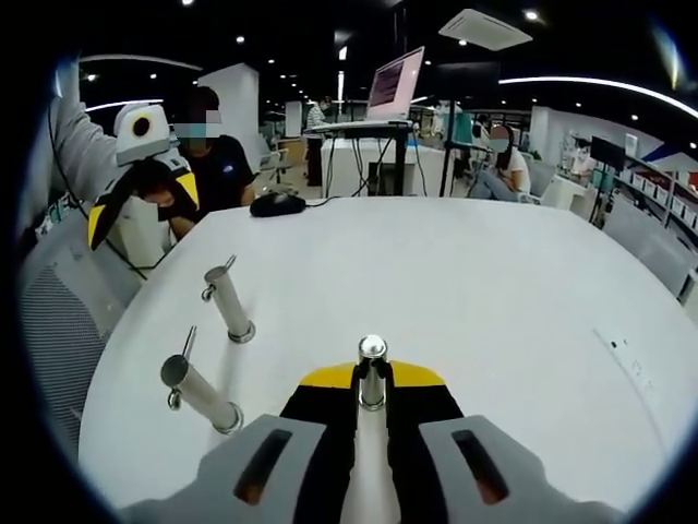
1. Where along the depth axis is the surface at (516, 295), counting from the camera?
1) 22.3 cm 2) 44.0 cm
1) 22.3 cm
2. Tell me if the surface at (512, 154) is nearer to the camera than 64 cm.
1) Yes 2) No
2) No
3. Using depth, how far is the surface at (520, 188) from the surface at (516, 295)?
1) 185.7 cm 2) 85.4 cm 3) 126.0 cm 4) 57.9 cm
1) 185.7 cm
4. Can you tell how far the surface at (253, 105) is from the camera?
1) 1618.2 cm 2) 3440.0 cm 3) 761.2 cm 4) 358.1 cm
4) 358.1 cm
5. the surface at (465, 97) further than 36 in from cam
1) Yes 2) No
1) Yes
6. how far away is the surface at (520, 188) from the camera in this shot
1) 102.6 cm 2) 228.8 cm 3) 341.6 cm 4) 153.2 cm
4) 153.2 cm
